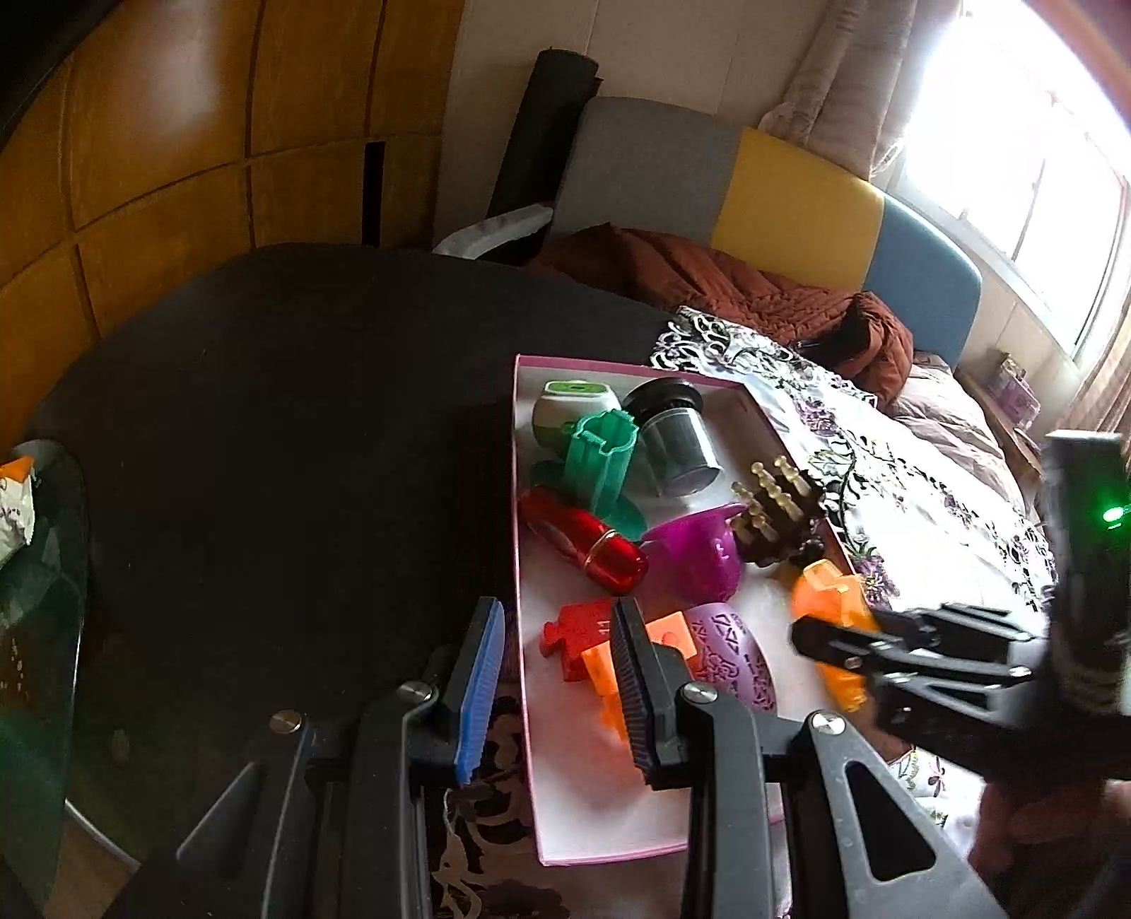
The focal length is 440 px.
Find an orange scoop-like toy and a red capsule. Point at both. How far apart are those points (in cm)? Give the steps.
Orange scoop-like toy: at (828, 601), depth ≈ 16.1 cm
Red capsule: at (587, 541), depth ≈ 20.5 cm
Offset in the image plane ≈ 10.8 cm
Depth offset = 20.5 - 16.1 = 4.4 cm
Distance = √(offset in the image plane² + depth offset²) = √(10.8² + 4.4²) = 11.7 cm
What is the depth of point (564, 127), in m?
0.81
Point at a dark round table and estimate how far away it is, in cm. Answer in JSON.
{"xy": [283, 425], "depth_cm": 25.8}
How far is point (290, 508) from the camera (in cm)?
21.5
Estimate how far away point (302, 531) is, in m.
0.21
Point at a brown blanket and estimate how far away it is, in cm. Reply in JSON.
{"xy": [743, 283], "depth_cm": 72.8}
